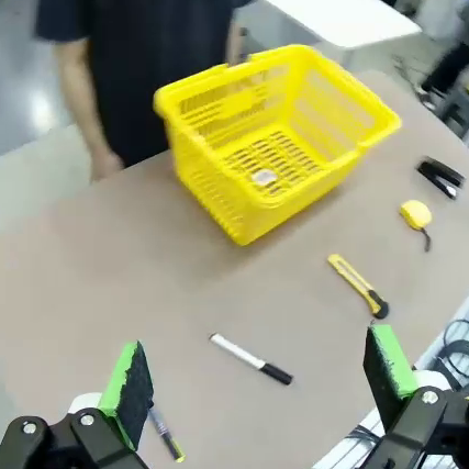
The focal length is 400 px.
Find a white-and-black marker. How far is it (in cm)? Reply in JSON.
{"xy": [281, 376], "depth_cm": 55.8}
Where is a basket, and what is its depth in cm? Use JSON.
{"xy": [269, 131], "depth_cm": 82.4}
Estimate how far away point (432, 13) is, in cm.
290.8
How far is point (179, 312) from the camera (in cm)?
59.3
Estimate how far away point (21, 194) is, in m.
1.65
